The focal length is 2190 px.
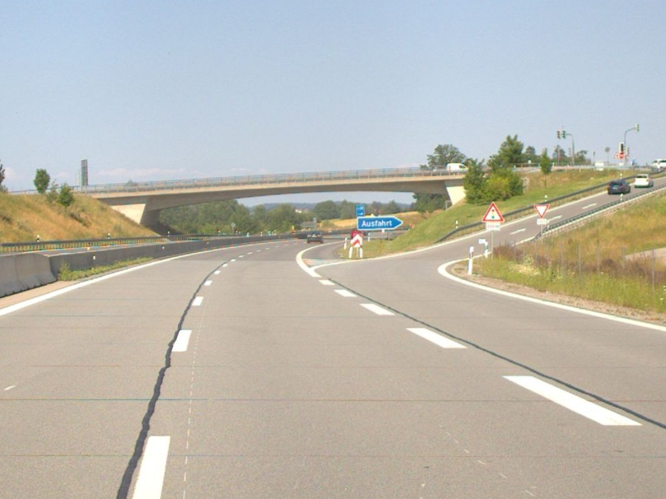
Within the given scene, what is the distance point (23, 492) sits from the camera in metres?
12.6

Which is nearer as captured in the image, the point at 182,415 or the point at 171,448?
the point at 171,448

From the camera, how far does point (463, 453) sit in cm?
1515

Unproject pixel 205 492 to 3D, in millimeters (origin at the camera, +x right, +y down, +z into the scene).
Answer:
(-736, 1401, 12636)

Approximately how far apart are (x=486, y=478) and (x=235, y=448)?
238 centimetres

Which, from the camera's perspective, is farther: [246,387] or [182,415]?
[246,387]

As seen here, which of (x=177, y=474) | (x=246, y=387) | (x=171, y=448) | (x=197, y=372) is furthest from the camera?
(x=197, y=372)

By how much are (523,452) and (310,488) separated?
2.73 m

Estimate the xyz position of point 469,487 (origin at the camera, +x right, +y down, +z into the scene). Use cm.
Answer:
(82, 142, 1317)

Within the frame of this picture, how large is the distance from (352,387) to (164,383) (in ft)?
6.30

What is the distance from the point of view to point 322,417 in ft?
58.8

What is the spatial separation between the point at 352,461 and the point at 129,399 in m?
5.44

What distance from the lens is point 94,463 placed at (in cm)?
1424

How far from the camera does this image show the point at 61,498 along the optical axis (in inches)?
485

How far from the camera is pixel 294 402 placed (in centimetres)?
1931

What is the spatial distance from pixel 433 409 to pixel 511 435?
2476 mm

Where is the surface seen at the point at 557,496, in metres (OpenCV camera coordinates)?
(1.30, 1.42, 12.69)

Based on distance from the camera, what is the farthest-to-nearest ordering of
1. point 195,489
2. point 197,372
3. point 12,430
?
point 197,372 > point 12,430 > point 195,489

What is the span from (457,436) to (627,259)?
43.7m

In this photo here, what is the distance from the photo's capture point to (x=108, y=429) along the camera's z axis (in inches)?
657

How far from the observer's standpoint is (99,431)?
647 inches

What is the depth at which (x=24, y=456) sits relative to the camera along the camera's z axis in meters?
14.6

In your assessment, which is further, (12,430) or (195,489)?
(12,430)
